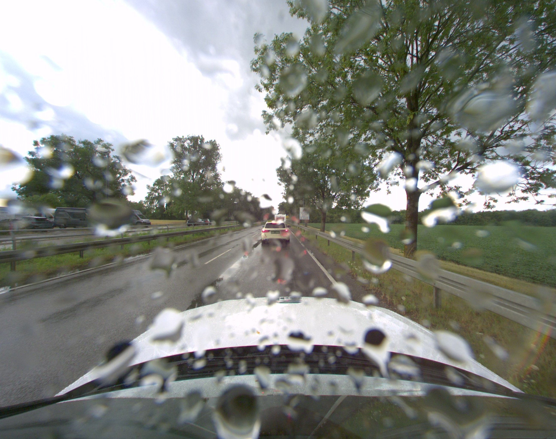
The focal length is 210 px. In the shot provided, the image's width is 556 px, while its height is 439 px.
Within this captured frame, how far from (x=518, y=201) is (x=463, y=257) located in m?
6.79

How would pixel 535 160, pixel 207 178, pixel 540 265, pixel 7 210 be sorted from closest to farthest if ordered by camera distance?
1. pixel 535 160
2. pixel 540 265
3. pixel 7 210
4. pixel 207 178

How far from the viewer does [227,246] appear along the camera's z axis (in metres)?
12.3

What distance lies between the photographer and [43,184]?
61.9ft

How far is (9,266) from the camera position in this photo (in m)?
6.57

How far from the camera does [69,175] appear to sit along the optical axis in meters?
20.9

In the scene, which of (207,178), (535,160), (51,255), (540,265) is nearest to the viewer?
(51,255)

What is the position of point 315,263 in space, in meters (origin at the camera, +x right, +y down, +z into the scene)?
(1.15, 1.54, 7.10)

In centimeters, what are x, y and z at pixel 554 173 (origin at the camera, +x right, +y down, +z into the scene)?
(964, -157, 736)

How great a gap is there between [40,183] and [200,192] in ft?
109

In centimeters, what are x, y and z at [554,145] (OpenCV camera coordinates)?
(940, -247, 717)

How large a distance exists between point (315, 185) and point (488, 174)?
15.4 m

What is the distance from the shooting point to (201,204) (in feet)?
184

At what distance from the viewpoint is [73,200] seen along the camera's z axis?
1538 inches

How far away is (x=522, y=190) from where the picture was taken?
27.3 feet

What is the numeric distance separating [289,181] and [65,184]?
22.6 m

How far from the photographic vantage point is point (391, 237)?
31.0 meters

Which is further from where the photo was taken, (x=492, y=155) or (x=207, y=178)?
(x=207, y=178)

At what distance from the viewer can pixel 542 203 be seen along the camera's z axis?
26.0 ft

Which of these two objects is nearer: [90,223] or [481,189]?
[481,189]

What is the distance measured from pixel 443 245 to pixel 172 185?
162 ft

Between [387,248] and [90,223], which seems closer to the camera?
[387,248]

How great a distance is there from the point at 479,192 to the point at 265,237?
10774 mm
